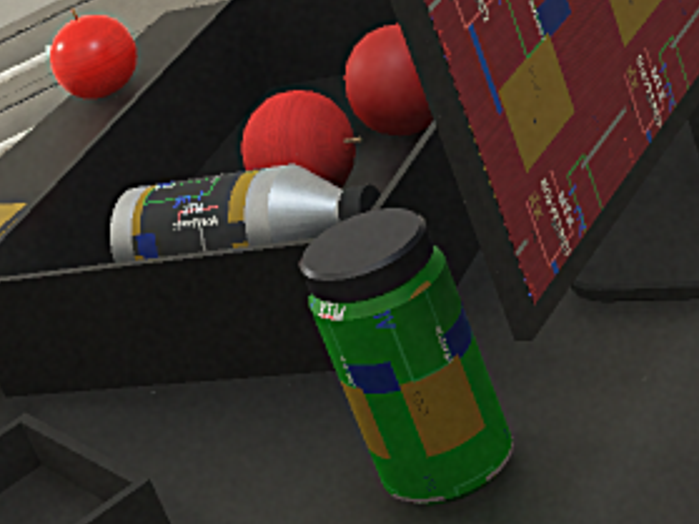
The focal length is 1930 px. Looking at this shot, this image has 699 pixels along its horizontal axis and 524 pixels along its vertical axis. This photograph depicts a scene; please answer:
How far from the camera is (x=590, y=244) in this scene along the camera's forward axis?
2.655 feet

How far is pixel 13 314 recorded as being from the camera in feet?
3.458

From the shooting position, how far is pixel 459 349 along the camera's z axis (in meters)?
0.824

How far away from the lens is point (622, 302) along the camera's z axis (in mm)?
951

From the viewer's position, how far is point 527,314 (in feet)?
2.505

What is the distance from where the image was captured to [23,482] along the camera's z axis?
3.249ft

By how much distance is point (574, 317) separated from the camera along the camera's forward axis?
0.954 metres

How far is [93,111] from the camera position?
1.478 metres
